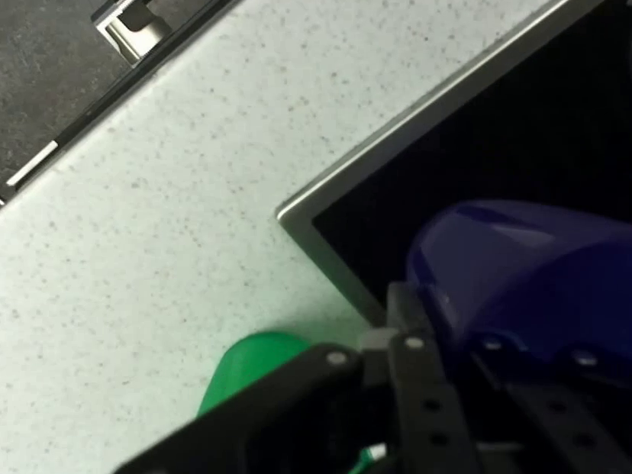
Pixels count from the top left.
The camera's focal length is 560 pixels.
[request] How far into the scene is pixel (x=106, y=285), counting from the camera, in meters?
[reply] 0.236
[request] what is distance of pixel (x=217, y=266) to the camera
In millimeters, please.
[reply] 238
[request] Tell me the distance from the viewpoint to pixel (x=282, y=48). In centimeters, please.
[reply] 20.2
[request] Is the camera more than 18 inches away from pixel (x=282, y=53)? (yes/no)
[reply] No
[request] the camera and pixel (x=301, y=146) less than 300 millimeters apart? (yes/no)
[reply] Yes
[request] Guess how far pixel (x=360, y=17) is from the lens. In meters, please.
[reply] 0.200
